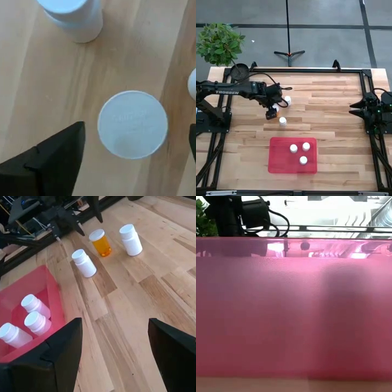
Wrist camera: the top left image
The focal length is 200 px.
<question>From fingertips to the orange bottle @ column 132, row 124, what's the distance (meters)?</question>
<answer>The orange bottle @ column 132, row 124 is 0.016m away.</answer>
